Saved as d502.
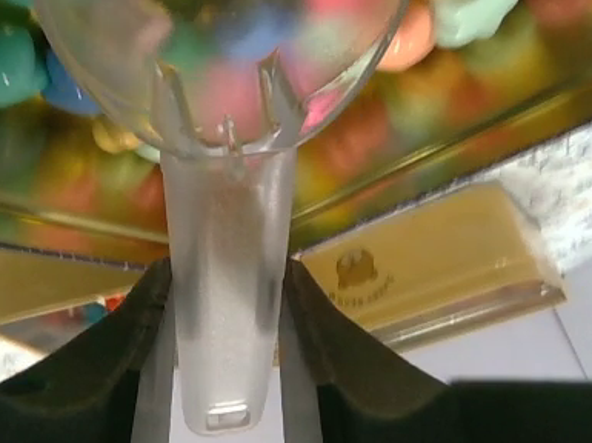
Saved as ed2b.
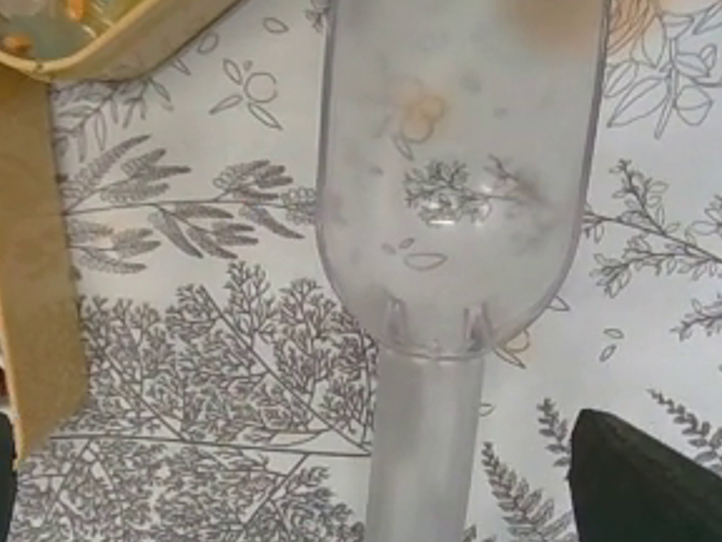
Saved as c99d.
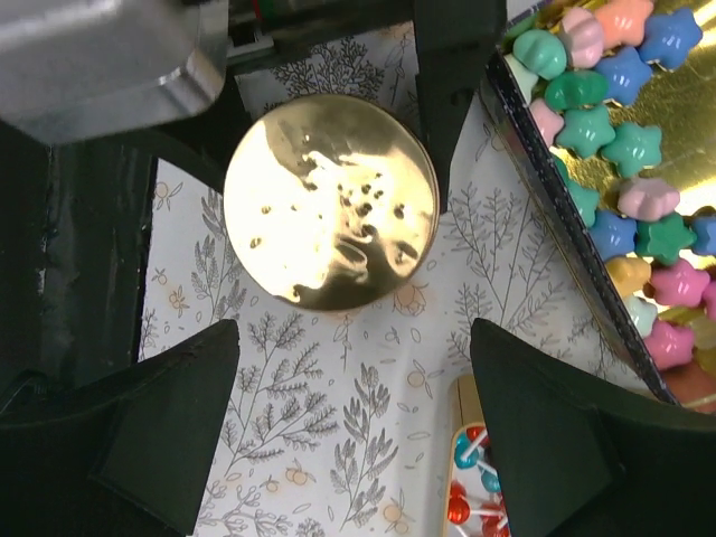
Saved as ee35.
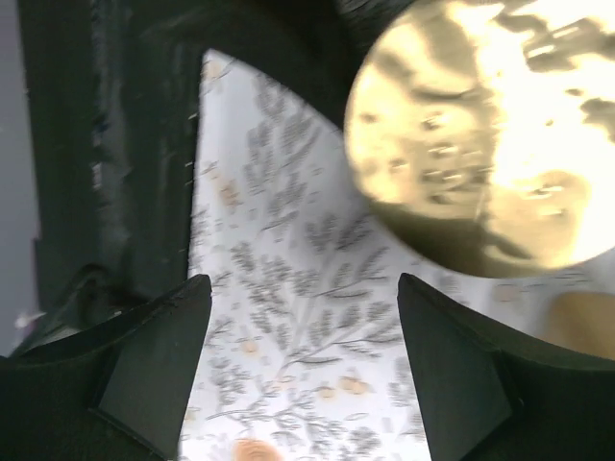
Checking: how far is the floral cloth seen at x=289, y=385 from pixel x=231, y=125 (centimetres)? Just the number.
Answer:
15.8
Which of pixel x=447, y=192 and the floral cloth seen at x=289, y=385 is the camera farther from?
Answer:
floral cloth seen at x=289, y=385
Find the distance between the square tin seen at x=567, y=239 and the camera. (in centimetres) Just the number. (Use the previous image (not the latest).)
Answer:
18.6
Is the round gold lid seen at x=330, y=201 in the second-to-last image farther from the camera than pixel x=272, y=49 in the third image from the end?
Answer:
No
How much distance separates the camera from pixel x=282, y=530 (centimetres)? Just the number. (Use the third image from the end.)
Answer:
27.7
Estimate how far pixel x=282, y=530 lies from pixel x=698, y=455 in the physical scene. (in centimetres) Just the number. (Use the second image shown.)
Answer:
11.6
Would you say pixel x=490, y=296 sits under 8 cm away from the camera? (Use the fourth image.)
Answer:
No
